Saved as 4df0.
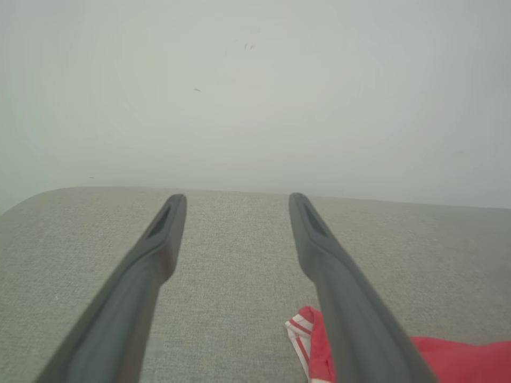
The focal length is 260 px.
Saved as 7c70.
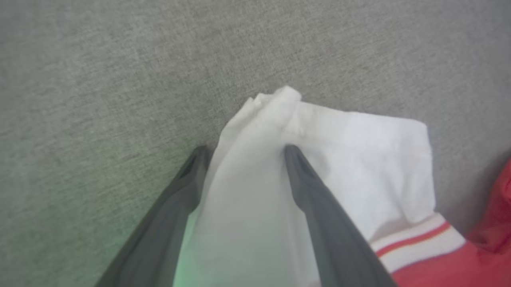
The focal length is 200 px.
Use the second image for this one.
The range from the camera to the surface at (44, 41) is 81 mm.
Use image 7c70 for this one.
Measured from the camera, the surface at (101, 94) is 86 mm away.
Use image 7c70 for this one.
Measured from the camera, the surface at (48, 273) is 82 mm away.
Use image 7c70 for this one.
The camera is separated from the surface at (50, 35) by 81 mm.
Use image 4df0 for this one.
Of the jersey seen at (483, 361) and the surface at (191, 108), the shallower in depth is the jersey seen at (483, 361).
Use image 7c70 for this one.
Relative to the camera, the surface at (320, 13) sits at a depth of 103 mm.
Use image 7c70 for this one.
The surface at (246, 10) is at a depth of 96 mm.
